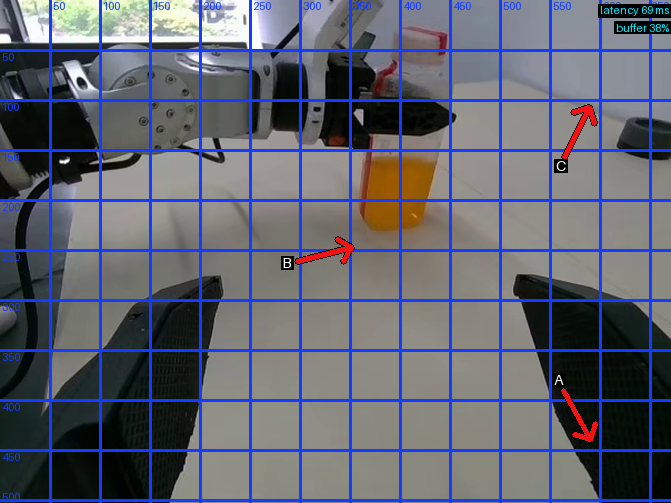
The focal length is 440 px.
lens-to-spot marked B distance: 362 mm.
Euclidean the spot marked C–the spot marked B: 607 mm.
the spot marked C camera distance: 737 mm.
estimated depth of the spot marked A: 76 mm.
